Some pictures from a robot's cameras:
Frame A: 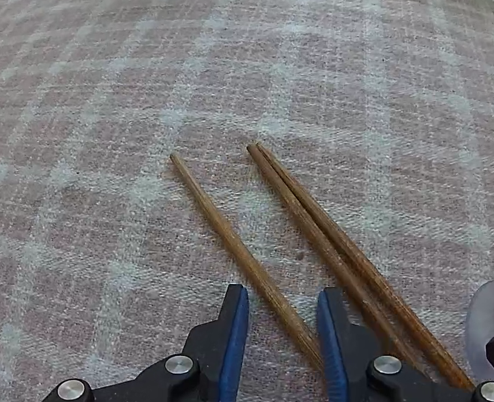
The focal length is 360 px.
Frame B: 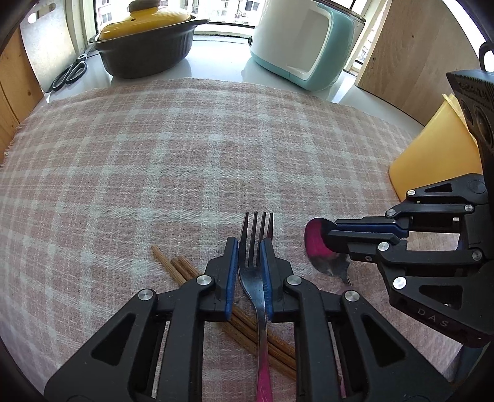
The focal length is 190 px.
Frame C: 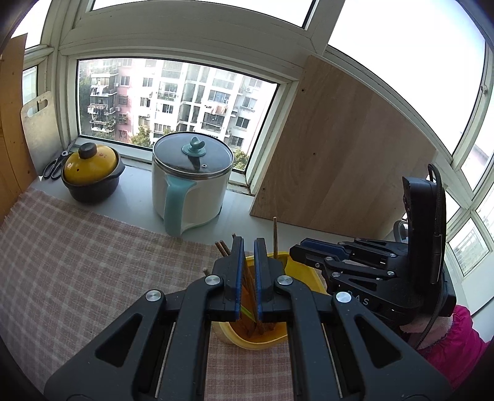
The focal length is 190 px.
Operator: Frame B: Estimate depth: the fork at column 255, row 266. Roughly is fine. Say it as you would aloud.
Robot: Twelve centimetres.
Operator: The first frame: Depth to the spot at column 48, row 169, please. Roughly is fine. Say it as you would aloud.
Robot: Sixteen centimetres.
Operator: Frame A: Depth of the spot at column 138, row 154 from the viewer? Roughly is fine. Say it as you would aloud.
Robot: Sixteen centimetres.
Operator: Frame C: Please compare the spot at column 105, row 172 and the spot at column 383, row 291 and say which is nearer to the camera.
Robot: The spot at column 383, row 291.
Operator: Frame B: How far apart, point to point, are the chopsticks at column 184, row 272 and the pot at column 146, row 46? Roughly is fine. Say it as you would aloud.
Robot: Twenty-six centimetres.
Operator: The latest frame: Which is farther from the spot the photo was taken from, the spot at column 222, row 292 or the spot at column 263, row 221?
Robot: The spot at column 263, row 221.
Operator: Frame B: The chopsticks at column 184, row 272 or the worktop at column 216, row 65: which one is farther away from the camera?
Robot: The worktop.
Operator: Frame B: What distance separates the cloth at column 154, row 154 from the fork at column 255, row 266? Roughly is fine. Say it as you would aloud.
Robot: Twelve centimetres.
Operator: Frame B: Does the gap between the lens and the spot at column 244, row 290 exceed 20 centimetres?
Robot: No.
